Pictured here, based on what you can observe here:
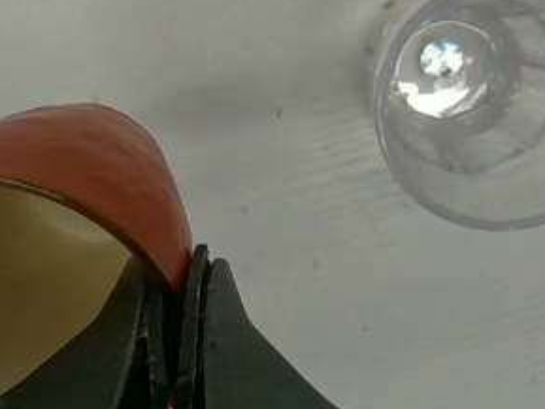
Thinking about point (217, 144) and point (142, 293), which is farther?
point (217, 144)

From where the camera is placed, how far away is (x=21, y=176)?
11.4 centimetres

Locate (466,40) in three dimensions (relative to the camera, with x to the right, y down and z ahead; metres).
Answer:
(0.062, -0.053, 0.238)

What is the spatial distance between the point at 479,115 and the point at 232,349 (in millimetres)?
165

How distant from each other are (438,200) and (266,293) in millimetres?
68

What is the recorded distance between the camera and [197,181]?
25.3 centimetres

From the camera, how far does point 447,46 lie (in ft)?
0.781

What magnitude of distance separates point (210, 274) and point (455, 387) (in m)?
0.163

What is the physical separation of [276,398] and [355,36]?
0.561 ft

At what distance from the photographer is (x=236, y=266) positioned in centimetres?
26.3

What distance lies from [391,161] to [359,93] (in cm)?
2.5

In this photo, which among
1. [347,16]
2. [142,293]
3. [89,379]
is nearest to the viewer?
[89,379]

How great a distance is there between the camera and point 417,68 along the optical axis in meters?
0.239

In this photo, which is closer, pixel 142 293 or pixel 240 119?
pixel 142 293

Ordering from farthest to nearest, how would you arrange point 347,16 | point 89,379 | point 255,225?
point 255,225 → point 347,16 → point 89,379

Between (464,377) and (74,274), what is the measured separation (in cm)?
16.7

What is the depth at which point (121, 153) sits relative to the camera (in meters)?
0.135

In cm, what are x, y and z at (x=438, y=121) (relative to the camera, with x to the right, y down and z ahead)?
(5.4, -2.7, 24.6)

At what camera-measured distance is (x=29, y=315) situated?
154 mm

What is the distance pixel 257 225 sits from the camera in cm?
25.8

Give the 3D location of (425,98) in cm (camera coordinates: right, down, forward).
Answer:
(4.9, -3.4, 24.2)

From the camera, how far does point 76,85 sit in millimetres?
242

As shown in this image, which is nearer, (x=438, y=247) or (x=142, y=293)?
(x=142, y=293)
